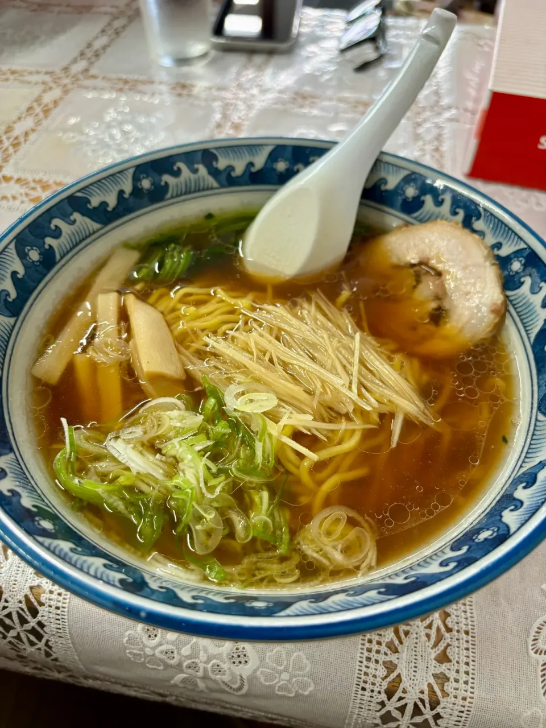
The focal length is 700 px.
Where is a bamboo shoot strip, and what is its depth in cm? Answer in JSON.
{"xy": [83, 317], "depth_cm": 26.9}
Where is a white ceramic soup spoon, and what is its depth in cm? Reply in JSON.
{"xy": [338, 178], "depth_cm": 27.9}
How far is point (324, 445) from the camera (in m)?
0.25
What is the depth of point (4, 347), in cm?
23.3
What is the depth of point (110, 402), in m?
0.25
